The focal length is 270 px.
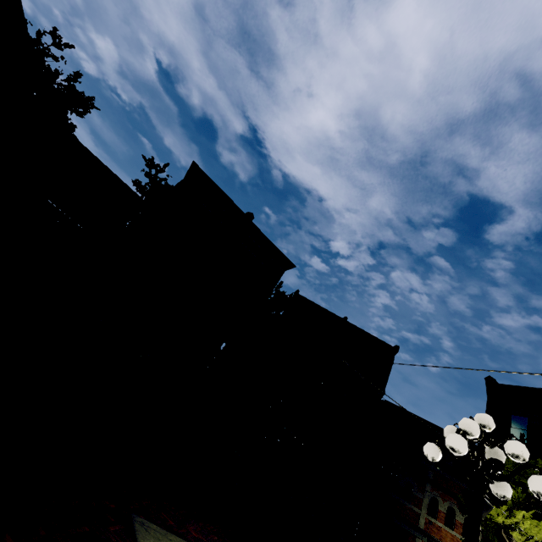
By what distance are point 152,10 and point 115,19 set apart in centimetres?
1080

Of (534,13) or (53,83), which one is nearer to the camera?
(53,83)

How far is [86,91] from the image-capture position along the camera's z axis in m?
76.4

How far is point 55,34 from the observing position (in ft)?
36.0

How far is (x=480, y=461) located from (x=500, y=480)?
0.82 ft

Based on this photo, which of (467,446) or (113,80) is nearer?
(467,446)

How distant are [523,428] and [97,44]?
114087mm

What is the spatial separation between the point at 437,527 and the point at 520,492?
19.1 feet

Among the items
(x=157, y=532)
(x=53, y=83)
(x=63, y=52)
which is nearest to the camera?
(x=157, y=532)

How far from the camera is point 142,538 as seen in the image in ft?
13.1

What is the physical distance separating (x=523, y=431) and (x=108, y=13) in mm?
117292

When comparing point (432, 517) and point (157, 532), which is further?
point (432, 517)

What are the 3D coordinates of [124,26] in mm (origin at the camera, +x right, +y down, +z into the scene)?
(-41339, -69139, 76688)

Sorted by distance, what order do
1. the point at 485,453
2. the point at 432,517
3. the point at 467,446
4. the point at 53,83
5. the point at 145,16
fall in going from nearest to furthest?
the point at 467,446
the point at 485,453
the point at 53,83
the point at 432,517
the point at 145,16

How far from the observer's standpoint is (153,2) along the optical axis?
3049 inches

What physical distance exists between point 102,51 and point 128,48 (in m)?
7.05

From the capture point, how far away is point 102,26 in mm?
74812

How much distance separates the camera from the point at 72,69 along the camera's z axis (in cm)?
7400

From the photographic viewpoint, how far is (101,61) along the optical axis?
3009 inches

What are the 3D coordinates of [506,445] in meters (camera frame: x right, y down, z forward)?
(3.11, 2.31, 3.59)

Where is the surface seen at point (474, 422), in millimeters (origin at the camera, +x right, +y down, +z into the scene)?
(2788, 2069, 3709)

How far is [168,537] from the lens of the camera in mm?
4520

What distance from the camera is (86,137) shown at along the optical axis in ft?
256
